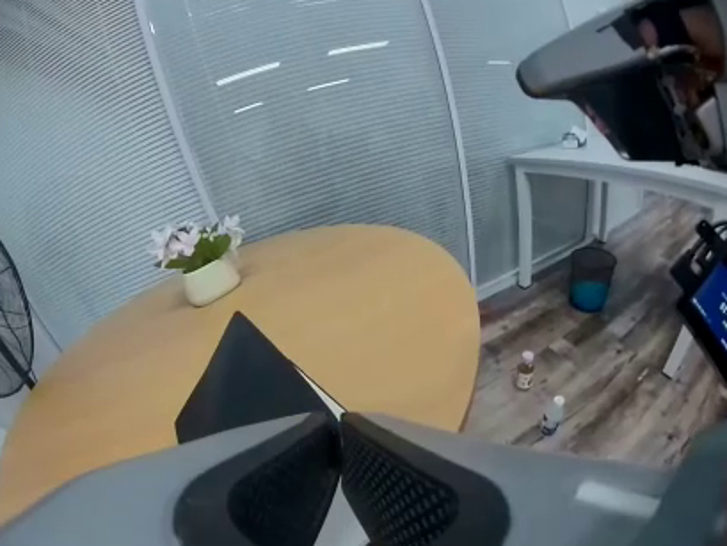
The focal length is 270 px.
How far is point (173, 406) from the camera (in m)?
0.29
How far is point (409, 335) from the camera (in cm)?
30.1
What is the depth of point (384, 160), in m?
1.05
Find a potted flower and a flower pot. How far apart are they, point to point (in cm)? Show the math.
Potted flower: pixel (187, 248), depth ≈ 51.9 cm
Flower pot: pixel (215, 280), depth ≈ 56.1 cm
Offset across the image ≈ 8.2 cm
Depth offset = 56.1 - 51.9 = 4.2 cm
Total distance = √(offset across the image² + depth offset²) = √(8.2² + 4.2²) = 9.2 cm
